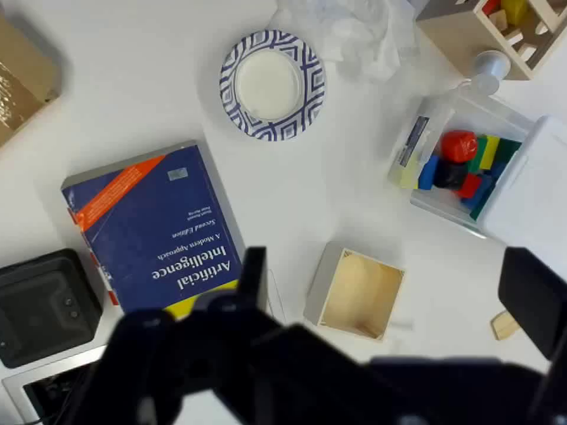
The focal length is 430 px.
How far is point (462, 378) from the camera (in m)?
0.091
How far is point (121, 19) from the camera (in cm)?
56.5
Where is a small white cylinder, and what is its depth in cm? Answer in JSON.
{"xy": [491, 64], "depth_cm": 58.1}
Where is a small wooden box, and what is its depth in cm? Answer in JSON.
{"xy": [360, 292], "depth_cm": 79.6}
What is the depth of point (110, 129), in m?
0.601
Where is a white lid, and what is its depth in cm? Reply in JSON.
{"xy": [563, 200], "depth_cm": 71.5}
